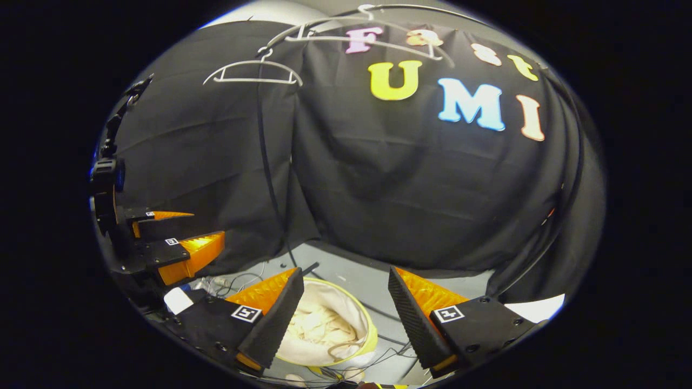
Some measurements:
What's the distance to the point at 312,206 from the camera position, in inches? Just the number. 47
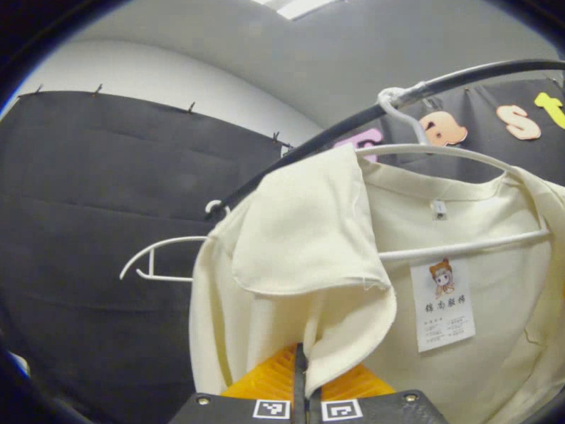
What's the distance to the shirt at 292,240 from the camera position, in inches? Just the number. 5
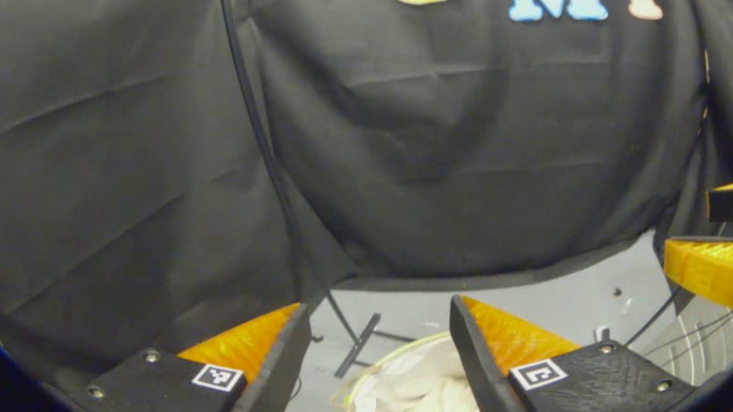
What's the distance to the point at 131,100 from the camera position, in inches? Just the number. 23
